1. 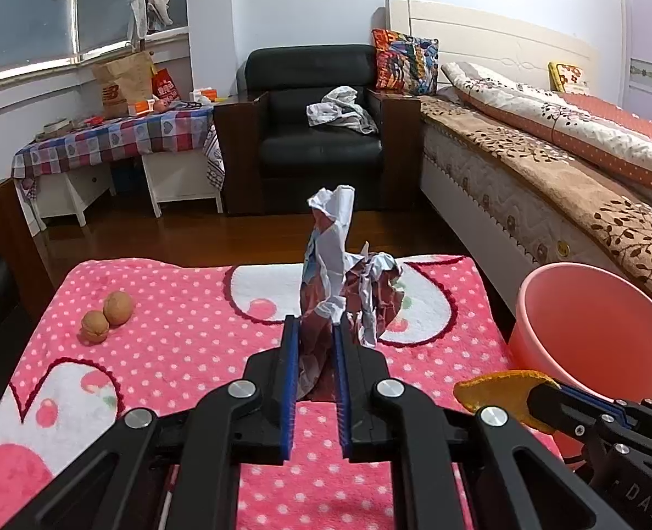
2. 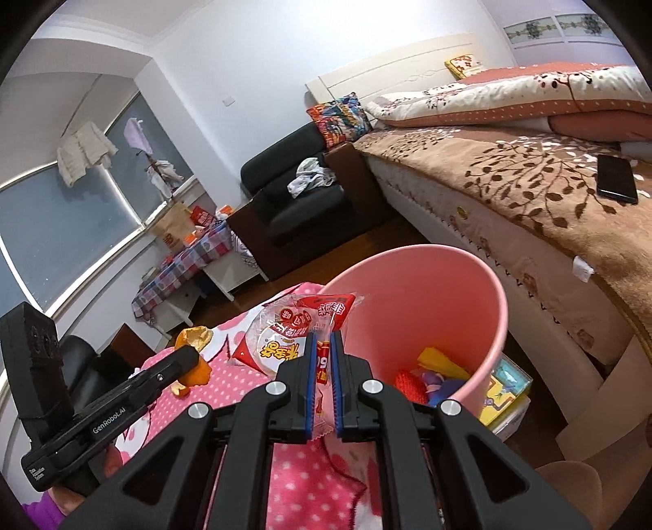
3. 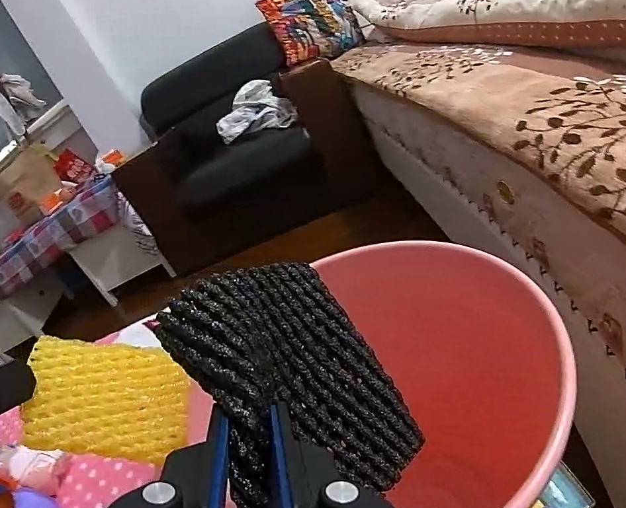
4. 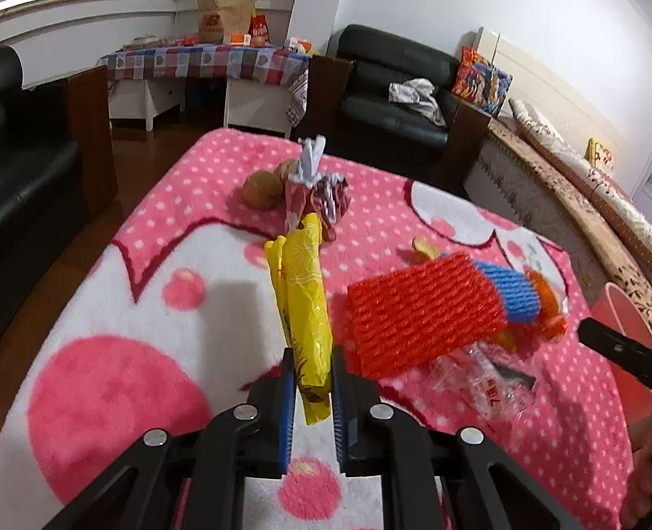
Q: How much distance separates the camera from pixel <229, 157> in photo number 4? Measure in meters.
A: 0.28 meters
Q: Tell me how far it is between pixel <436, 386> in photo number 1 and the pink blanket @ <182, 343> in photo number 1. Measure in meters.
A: 0.24 meters
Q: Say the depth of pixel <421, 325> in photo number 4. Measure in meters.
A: 0.16 meters
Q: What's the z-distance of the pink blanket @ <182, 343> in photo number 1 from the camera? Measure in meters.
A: 0.31 meters
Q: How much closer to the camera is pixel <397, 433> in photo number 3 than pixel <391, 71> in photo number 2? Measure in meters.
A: 1.34 meters
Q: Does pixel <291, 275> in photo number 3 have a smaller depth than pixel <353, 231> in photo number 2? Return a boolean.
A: True
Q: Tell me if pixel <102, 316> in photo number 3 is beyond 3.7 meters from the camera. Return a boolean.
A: False
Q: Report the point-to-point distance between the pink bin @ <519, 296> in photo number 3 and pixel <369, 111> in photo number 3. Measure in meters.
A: 1.15 meters
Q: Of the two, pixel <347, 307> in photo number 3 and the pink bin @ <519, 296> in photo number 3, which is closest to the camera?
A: The pink bin @ <519, 296> in photo number 3
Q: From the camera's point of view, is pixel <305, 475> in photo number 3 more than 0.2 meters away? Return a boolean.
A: False
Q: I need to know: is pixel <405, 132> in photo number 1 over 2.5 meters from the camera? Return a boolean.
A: False
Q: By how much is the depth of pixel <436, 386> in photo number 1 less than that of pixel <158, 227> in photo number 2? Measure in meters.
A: 1.46 meters
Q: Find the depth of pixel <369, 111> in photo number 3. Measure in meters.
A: 1.24 meters
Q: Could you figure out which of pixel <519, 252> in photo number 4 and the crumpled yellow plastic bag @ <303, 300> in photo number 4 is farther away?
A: Pixel <519, 252> in photo number 4
